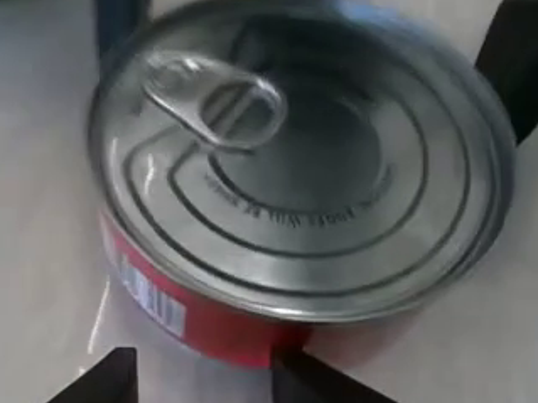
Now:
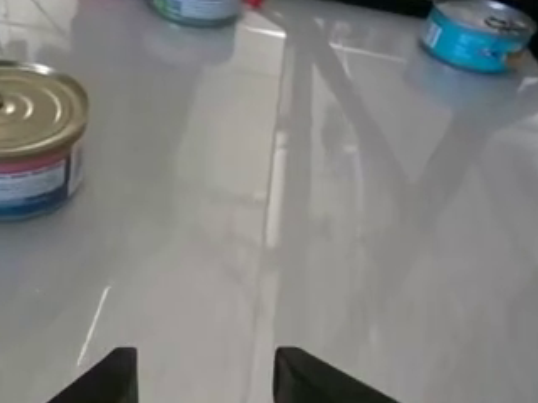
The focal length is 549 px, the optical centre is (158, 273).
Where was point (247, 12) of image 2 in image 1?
out of view
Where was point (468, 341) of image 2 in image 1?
out of view
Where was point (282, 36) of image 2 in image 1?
out of view
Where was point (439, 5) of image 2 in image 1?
out of view
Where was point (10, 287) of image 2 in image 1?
out of view
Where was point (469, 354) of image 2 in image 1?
out of view
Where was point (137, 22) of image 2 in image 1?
out of view
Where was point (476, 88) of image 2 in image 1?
out of view
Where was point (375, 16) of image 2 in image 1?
out of view
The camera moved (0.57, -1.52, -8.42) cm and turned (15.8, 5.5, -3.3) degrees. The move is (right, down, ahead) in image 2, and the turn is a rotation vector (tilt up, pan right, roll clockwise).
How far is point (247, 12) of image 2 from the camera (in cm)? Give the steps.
In image 1: out of view, so can't triangulate
Depth by eye ≈ 50.2 cm
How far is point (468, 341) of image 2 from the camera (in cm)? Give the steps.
In image 1: out of view, so can't triangulate
Depth by eye ≈ 25.7 cm
